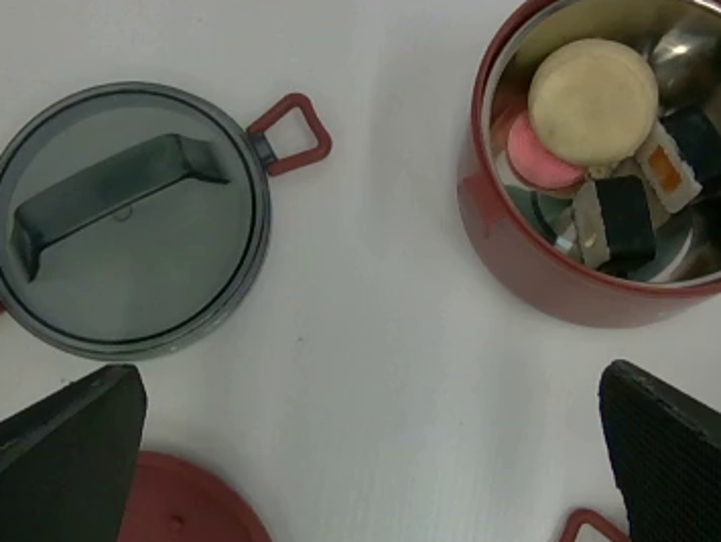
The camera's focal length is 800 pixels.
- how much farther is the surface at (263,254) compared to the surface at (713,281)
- ~9.0 cm.
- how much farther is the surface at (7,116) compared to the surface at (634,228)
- ~6.8 cm.
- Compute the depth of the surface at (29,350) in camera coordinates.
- ~38.8 cm.
